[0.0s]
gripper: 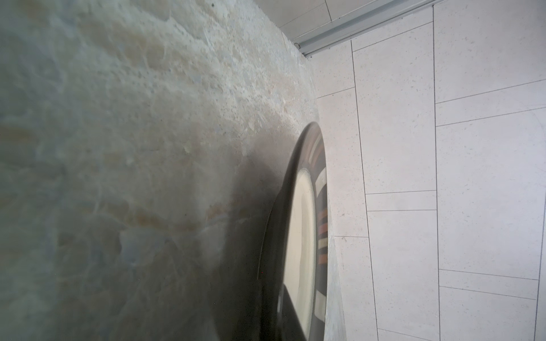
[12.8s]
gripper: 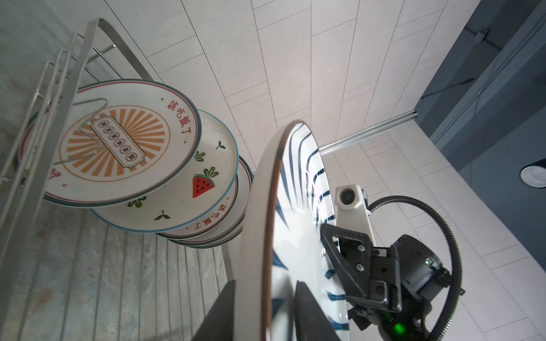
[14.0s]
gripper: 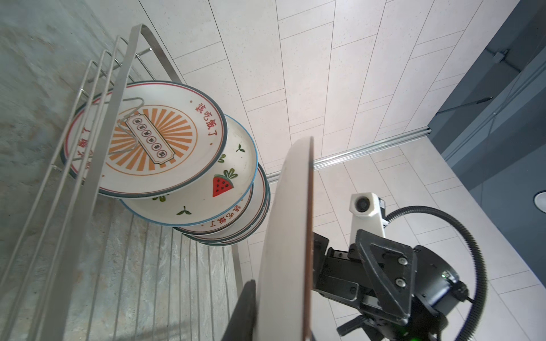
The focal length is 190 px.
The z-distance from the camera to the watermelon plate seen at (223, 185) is 11.0 in.
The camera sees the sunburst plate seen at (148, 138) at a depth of 9.4 in.
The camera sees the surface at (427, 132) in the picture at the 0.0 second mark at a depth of 13.8 in.
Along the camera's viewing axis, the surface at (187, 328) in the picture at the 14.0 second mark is 13.9 in out.
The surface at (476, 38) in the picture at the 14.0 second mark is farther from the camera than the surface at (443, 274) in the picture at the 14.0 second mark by 12.2 in.
